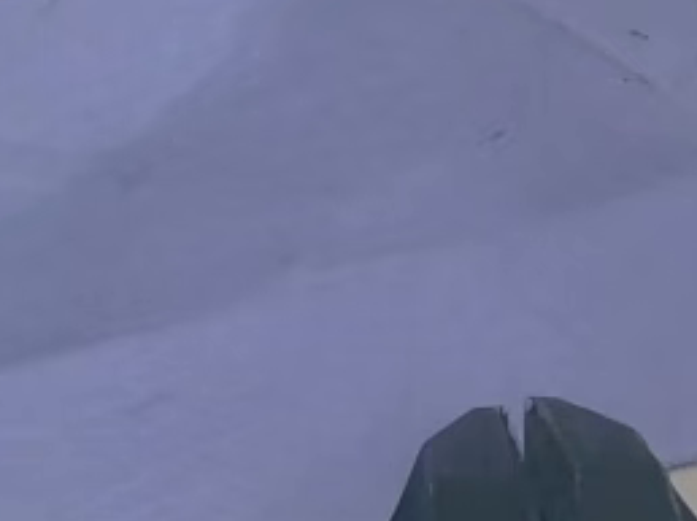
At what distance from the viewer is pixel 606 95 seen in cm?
12.1

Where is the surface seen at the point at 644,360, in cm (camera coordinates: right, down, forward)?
(2.9, 1.0, 10.1)

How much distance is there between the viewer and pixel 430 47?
4.97 inches

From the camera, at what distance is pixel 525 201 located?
11.9 cm

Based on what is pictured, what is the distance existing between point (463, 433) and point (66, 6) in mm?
86

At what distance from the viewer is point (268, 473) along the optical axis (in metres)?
0.105

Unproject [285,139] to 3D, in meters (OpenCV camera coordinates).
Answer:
(-0.007, -0.014, 0.125)

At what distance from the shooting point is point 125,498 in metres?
0.105

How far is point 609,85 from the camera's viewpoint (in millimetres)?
121

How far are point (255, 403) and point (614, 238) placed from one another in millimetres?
43

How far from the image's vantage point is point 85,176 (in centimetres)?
12.6

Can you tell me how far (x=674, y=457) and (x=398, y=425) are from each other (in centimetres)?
2.7

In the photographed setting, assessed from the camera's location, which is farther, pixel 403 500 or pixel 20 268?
pixel 20 268

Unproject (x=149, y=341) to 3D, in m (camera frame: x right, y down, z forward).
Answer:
(-0.021, 0.009, 0.116)

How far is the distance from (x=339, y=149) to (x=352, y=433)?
3.5 cm

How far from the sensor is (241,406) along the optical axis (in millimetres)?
110

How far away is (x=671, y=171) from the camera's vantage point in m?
0.117

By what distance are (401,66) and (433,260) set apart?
0.025m

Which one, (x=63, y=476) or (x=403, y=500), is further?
(x=63, y=476)
